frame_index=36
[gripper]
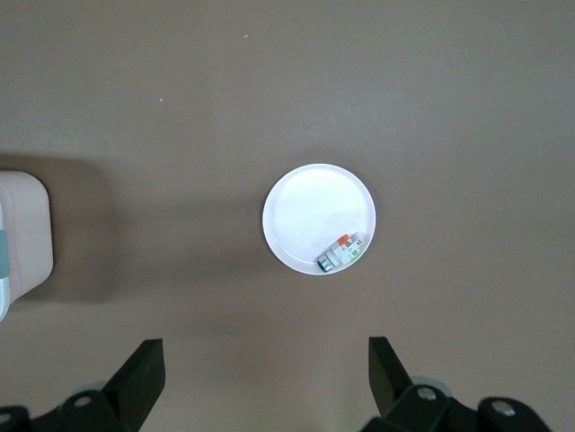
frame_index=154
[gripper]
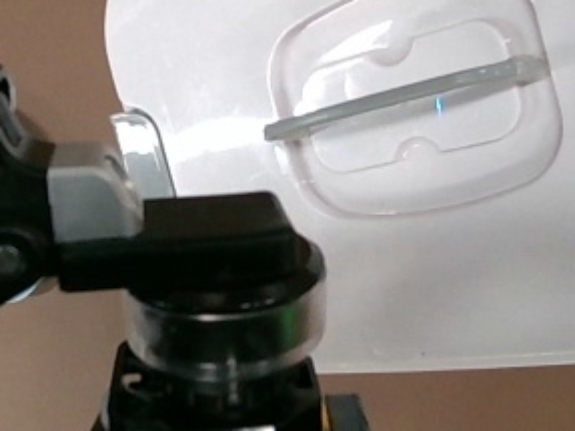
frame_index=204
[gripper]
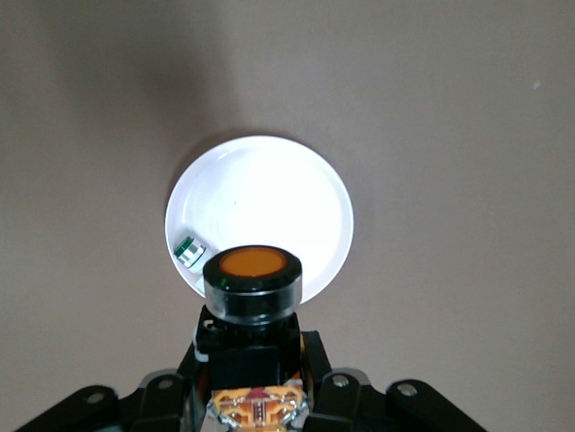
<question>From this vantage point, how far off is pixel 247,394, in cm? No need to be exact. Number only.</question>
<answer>13</answer>
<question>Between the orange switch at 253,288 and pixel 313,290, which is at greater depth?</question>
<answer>pixel 313,290</answer>
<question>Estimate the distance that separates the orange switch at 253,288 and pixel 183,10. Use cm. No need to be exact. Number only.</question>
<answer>29</answer>
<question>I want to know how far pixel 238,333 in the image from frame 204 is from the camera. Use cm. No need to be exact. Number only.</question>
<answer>13</answer>
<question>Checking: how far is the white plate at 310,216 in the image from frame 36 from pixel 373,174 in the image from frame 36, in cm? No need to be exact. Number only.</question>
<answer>12</answer>
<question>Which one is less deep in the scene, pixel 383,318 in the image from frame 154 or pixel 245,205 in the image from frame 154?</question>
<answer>pixel 245,205 in the image from frame 154</answer>
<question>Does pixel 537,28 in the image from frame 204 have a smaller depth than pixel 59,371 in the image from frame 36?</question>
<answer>Yes</answer>
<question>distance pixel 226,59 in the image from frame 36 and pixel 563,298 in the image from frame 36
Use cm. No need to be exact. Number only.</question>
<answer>69</answer>
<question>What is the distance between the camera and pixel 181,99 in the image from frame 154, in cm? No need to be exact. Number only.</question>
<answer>39</answer>
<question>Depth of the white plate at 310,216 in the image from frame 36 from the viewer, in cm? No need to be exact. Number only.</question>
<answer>58</answer>
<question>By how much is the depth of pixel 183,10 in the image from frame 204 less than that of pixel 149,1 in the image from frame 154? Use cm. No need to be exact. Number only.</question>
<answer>7</answer>
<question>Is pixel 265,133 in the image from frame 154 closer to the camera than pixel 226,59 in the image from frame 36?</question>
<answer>Yes</answer>
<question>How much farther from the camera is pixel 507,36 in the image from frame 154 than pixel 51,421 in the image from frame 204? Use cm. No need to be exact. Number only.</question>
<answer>20</answer>
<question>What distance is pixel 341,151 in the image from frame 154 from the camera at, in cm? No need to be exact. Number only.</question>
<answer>35</answer>
